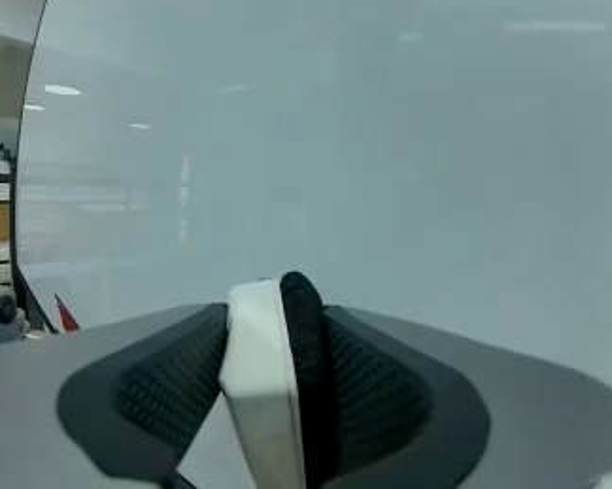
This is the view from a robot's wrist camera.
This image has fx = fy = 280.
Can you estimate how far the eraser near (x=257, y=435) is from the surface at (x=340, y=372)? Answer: 0.038 m
